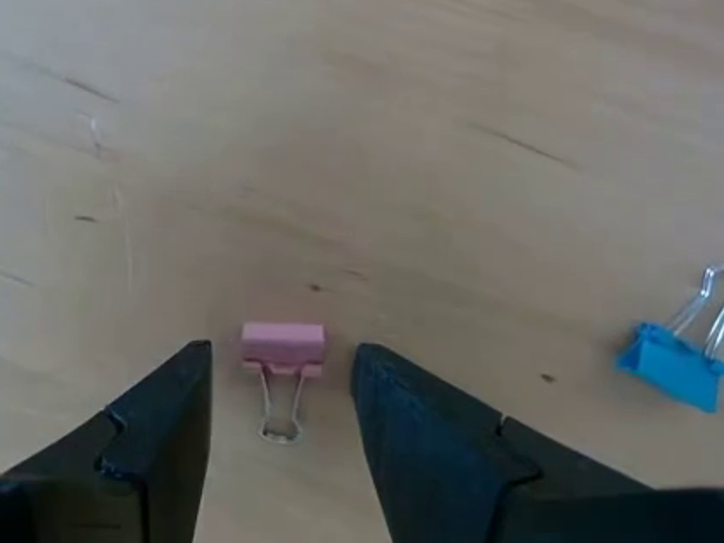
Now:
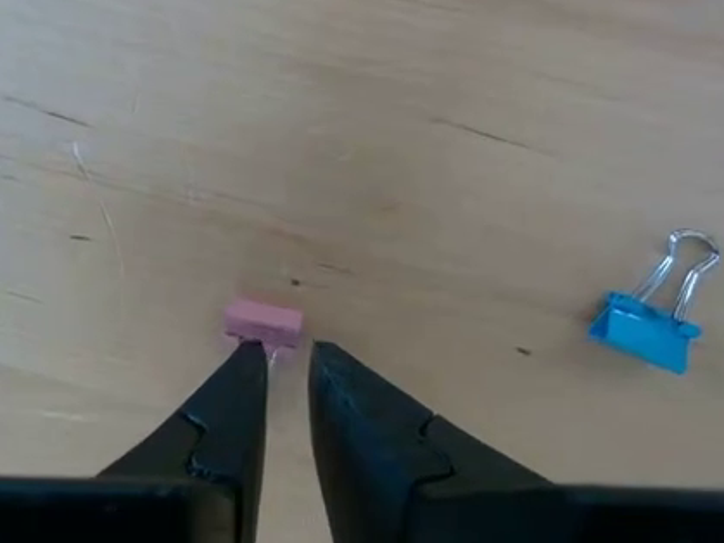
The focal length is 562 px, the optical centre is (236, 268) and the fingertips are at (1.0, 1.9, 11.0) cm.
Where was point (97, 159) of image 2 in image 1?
[115, 138]
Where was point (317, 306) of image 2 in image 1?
[338, 316]
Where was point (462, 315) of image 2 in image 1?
[486, 335]
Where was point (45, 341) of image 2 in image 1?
[35, 334]
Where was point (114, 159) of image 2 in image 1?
[134, 139]
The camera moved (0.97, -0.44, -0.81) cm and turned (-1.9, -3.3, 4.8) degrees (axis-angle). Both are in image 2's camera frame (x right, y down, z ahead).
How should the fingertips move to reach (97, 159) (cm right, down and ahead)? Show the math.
Same point in image 1: (115, 138)
Lens distortion: small
Without the rotation = (115, 138) rotated by (1.9, 3.3, -4.8) degrees = (136, 129)
Disparity in x = 136 - 97 = 39 px
Pixels from centre = 136 - 236 = -100 px
Depth = (focal length * move right - pixels from centre * move ahead) / disparity = (562 * 0.97 - (-100) * (-0.81)) / 39 = (545.14 - 81) / 39 = 464.14 / 39 = 11.9 cm
Right of the camera = (x - centre x) * depth / focal length = (97 - 236) * 11.9 / 562 = -2.9 cm
Down from the camera = (y - centre y) * depth / focal length = (159 - 268) * 11.9 / 562 = -2.3 cm
From the fingertips = (right, down, depth) - fingertips = (-2.9, -2.3, 11.9) - (1.0, 1.9, 11.0) = (-3.9, -4.2, 0.9) cm
Would the fingertips close on that exact spot? no
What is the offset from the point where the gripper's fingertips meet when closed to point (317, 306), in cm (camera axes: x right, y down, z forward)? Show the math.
Same point in image 1: (338, 316)
Lens distortion: small
Without the rotation = (338, 316) rotated by (1.9, 3.3, -4.8) degrees = (374, 288)
Disparity in x = 374 - 317 = 57 px
Pixels from centre = 374 - 236 = 138 px
Depth = (focal length * move right - pixels from centre * move ahead) / disparity = (562 * 0.97 - 138 * (-0.81)) / 57 = (545.14 - (-111.78)) / 57 = 656.92 / 57 = 11.5 cm
Right of the camera = (x - centre x) * depth / focal length = (317 - 236) * 11.5 / 562 = 1.7 cm
Down from the camera = (y - centre y) * depth / focal length = (306 - 268) * 11.5 / 562 = 0.8 cm
From the fingertips = (right, down, depth) - fingertips = (1.7, 0.8, 11.5) - (1.0, 1.9, 11.0) = (0.7, -1.1, 0.5) cm
Would the fingertips close on that exact spot? maybe
